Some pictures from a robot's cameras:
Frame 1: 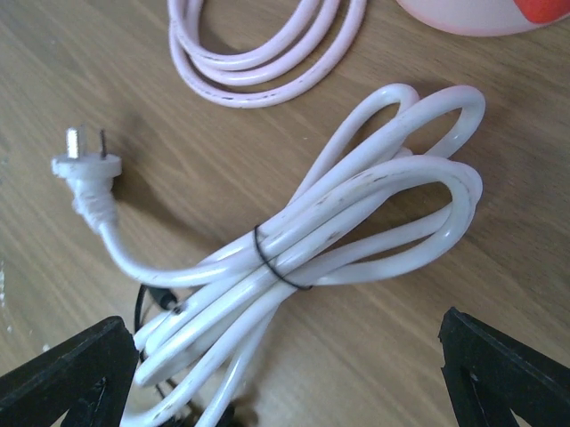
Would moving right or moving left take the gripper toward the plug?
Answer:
left
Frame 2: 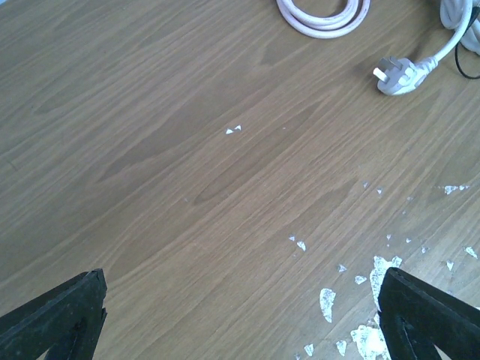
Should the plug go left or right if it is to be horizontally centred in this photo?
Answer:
left
